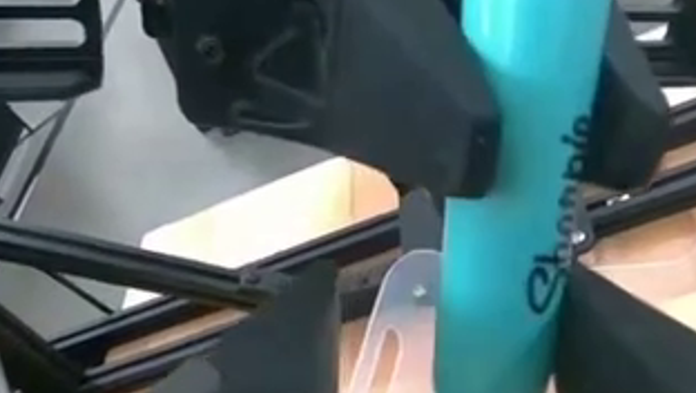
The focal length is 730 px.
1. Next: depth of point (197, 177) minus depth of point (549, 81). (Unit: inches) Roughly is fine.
89
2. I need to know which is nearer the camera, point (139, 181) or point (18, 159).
point (139, 181)
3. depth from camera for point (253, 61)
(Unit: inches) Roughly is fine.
5
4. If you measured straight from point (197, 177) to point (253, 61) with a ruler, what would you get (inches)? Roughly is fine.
89
